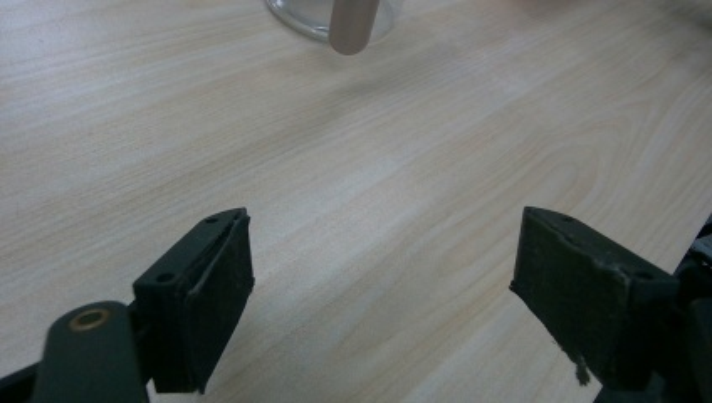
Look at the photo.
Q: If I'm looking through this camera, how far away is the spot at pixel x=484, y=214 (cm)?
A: 16.3 cm
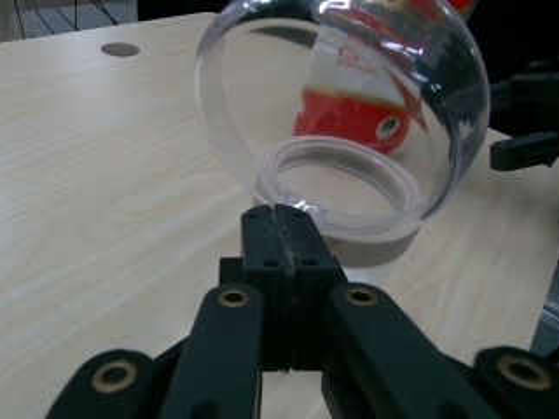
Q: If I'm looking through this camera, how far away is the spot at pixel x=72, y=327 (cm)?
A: 19.4 cm
